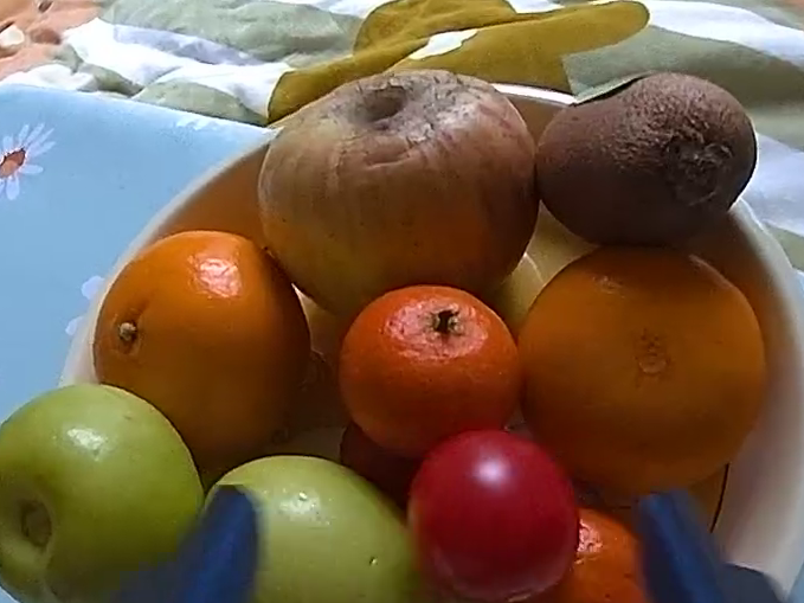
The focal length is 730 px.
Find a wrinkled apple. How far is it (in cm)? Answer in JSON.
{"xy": [394, 198], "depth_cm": 15.8}
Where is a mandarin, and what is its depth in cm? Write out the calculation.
Position in the image: (430, 370)
Opposite edges: (341, 401), (510, 334)
Size in pixels = √((510 − 341)² + (401 − 334)²) = 182 px
Actual size ≈ 3.8 cm
Depth = focal length × actual size ÷ size in pixels = 730 × 3.8 ÷ 182 = 15.2 cm
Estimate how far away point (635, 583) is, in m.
0.139
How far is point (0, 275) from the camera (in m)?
0.266
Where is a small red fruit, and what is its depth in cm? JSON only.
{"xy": [494, 518], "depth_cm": 12.6}
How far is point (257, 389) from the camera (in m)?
0.168
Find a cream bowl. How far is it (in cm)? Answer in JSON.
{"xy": [802, 447], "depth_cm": 14.2}
